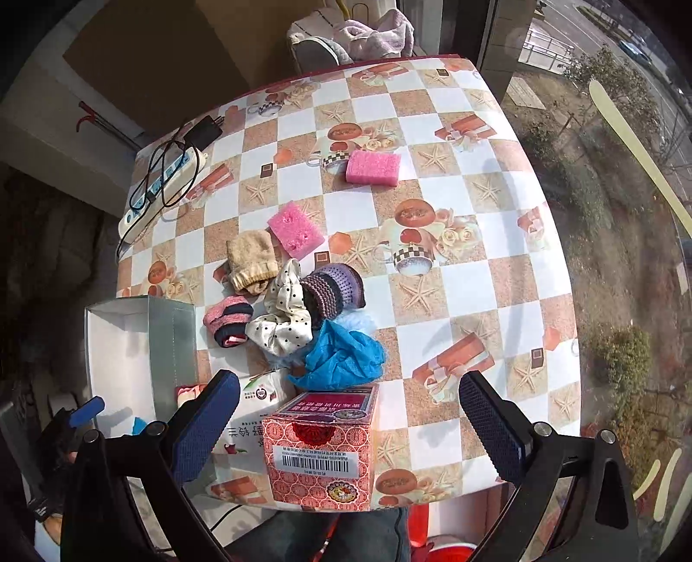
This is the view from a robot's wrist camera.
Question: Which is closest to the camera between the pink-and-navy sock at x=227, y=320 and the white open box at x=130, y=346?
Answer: The pink-and-navy sock

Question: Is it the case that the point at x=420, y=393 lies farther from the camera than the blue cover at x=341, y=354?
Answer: Yes

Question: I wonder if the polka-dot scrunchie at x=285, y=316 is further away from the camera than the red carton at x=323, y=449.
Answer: Yes

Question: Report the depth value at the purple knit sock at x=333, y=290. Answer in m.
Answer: Approx. 0.266 m

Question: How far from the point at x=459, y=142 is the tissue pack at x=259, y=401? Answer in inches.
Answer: Approx. 17.3 in

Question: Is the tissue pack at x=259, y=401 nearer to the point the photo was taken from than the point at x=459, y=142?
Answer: Yes

